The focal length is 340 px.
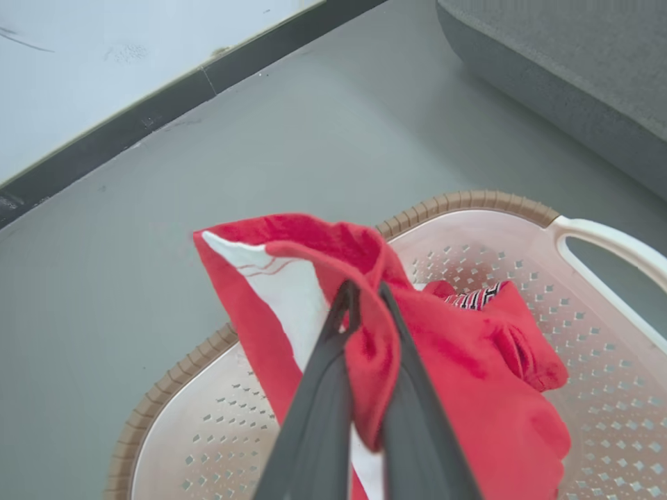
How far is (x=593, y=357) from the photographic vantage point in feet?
0.675

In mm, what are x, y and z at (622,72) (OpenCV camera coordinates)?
(232, -145, 247)

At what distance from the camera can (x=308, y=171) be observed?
48.6 centimetres

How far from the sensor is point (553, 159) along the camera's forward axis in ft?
1.383

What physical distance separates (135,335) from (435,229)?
1.218 feet

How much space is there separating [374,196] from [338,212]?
0.171 ft

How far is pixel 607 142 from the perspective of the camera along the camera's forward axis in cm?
29.6

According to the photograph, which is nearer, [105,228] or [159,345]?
[159,345]

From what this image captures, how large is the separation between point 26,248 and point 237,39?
1.421ft

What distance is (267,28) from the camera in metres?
0.565

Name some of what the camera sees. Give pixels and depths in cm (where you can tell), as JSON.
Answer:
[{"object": "white panel", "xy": [274, 285]}, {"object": "basket", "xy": [620, 388], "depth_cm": 19.1}]

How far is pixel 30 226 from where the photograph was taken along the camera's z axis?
1.717 feet

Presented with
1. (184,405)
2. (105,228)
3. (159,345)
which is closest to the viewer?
(184,405)

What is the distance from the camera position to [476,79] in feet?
1.676

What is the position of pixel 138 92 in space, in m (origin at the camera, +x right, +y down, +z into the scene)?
(-0.284, -0.231, 0.528)

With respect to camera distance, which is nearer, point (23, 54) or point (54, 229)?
point (23, 54)

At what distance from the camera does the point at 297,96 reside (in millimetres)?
556

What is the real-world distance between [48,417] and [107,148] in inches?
14.81
